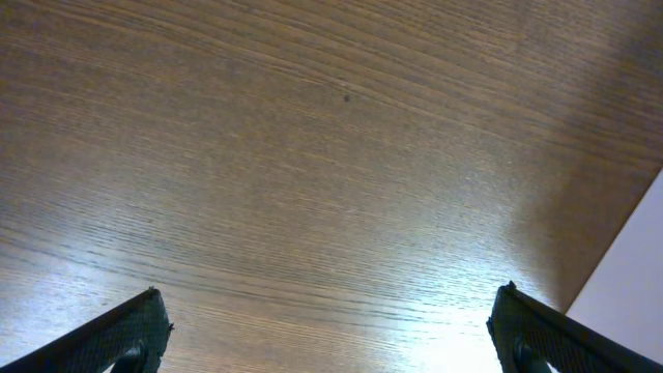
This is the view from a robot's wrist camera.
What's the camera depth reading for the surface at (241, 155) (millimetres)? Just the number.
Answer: 216
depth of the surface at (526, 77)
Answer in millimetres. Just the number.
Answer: 210
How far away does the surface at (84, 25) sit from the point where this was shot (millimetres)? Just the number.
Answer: 189
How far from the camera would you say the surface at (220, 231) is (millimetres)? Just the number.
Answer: 231
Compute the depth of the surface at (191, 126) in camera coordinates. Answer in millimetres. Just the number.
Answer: 209
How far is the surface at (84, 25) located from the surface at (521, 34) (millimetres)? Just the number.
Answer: 256
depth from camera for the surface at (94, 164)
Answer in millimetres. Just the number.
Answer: 213
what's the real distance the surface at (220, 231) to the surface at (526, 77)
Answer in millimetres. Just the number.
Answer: 224
